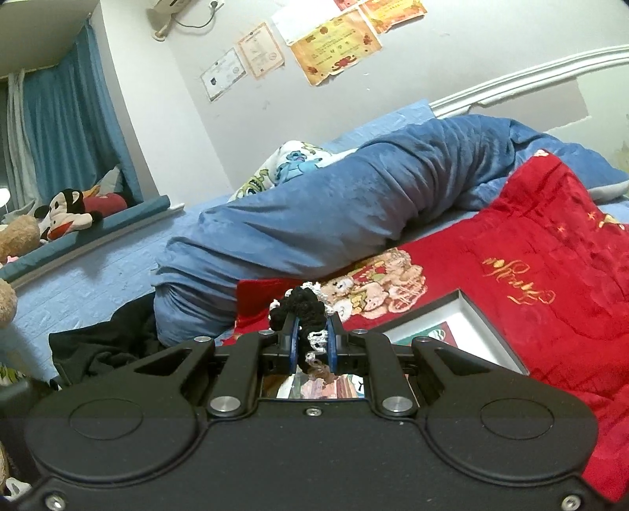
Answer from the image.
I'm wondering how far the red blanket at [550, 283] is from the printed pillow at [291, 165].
0.93 m.

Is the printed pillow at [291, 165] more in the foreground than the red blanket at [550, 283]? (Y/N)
N.

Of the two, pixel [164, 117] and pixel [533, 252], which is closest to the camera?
Pixel [533, 252].

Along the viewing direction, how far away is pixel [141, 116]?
1.17 m.

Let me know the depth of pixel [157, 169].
1.20 m.

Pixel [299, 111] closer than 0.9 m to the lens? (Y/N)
N.

